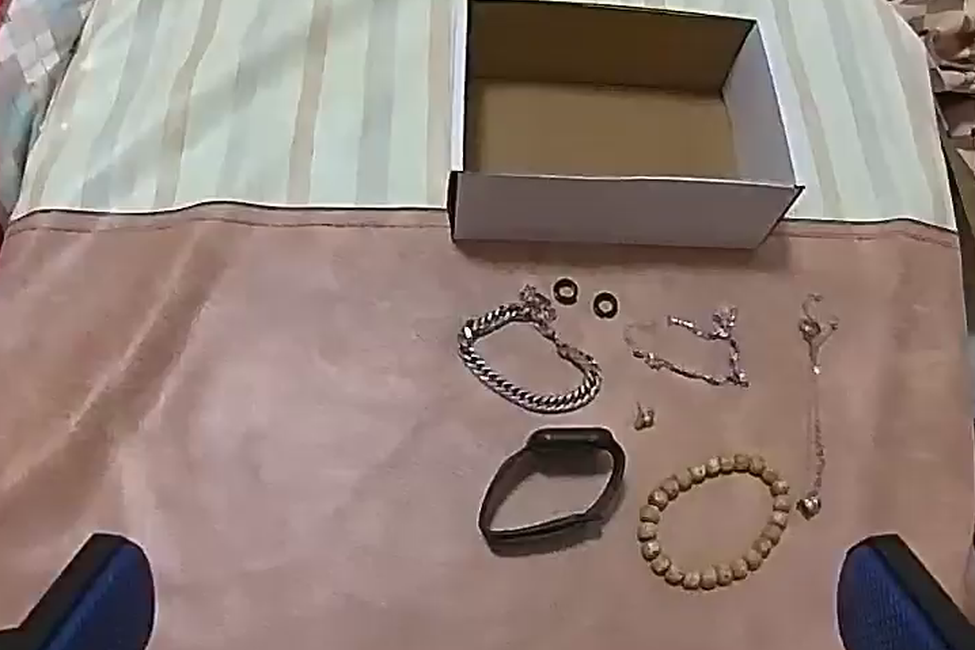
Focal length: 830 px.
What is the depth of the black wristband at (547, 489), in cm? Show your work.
Actual span ≈ 6.6 cm
Opposite edges: (486, 489), (621, 489)
Span in pixels = 621 - 486 = 135 px
Distance from the camera = focal length × actual span / span in pixels = 830 × 6.6 / 135 = 40.6 cm
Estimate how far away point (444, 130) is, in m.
0.484
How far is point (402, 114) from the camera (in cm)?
48.7
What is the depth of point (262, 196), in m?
0.457
